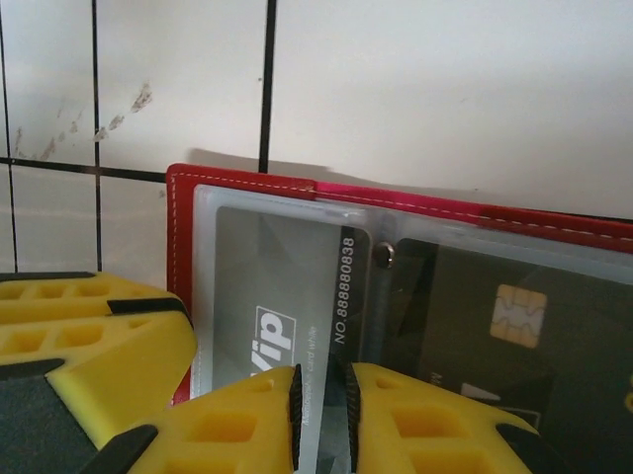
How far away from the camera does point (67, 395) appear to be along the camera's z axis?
3.40 inches

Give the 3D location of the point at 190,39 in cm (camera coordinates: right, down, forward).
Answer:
(-4.4, -7.0, 13.4)

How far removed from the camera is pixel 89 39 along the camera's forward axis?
0.169m

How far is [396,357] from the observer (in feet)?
0.294

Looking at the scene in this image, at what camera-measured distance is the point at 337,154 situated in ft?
0.350

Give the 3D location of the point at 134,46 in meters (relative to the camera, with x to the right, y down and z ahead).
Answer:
(-0.072, -0.076, 0.152)

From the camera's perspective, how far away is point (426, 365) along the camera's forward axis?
0.280 feet

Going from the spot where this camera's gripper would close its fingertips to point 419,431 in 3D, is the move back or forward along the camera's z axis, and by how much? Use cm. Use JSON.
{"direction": "back", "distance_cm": 2.1}

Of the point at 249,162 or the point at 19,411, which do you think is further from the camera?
the point at 249,162

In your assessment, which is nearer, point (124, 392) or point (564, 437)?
point (564, 437)

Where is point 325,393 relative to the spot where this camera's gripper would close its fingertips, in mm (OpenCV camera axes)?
(1, 6, 11)

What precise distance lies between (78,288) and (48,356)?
3.9 centimetres

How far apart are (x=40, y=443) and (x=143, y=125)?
113mm

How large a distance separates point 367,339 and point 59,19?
0.203 m

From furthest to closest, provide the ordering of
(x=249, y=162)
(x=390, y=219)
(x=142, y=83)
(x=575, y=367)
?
(x=142, y=83) > (x=249, y=162) > (x=390, y=219) > (x=575, y=367)

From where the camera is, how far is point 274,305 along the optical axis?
0.112 metres

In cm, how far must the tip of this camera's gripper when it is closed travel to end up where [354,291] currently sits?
2.3

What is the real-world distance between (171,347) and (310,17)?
3.96 inches

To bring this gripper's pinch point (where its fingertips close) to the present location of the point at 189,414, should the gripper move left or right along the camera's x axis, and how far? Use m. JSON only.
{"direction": "left", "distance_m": 0.024}

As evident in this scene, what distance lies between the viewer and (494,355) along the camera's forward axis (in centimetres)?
7.7

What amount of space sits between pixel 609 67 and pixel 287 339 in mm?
95

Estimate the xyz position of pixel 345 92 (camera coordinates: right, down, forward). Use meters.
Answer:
(0.008, -0.039, 0.103)

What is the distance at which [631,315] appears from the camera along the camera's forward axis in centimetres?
6.4

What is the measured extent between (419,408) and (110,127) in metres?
0.164

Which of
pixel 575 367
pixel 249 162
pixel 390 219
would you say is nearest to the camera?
pixel 575 367

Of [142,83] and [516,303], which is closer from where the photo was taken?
[516,303]

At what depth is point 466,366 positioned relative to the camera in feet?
0.263
